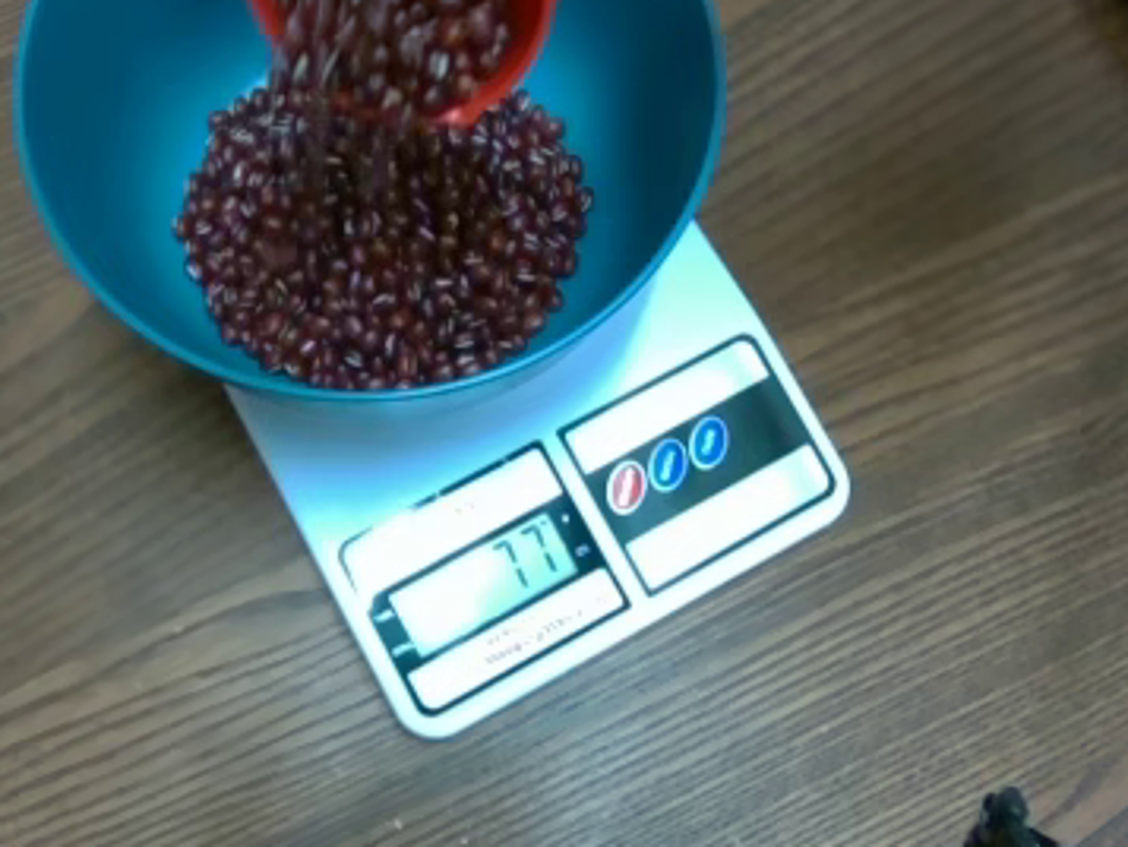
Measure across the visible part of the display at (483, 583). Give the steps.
Physical span ~ 5.2 cm
Edges: (406, 625), (564, 540)
Span in the image = sqrt((564 - 406)**2 + (625 - 540)**2) = 179 px
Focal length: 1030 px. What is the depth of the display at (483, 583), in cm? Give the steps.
Depth = focal length * physical span / span in the image = 1030 * 5.2 / 179 = 29.9 cm
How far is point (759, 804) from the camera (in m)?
0.30
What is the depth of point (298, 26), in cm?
21.5
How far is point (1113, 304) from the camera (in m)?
0.34
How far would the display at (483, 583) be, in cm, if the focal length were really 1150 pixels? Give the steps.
Depth = focal length * physical span / span in the image = 1150 * 5.2 / 179 = 33.4 cm
